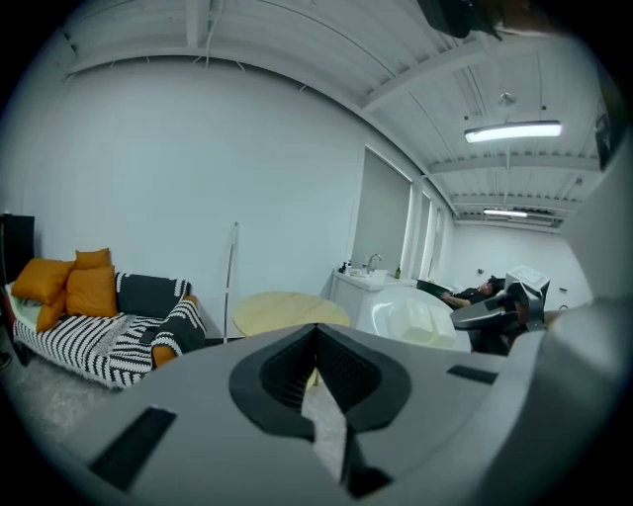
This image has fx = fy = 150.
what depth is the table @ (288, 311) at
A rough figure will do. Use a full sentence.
Measured from the camera, the table @ (288, 311) is 725 millimetres away.
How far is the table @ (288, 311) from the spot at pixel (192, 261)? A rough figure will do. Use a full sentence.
The distance separating the table @ (288, 311) and the spot at pixel (192, 261) is roughly 867 millimetres.
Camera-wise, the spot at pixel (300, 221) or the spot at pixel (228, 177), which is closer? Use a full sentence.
Between the spot at pixel (300, 221) and the spot at pixel (228, 177), the one closer to the camera is the spot at pixel (228, 177).
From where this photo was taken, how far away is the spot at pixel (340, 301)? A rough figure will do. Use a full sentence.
The spot at pixel (340, 301) has a depth from the camera of 1510 millimetres.
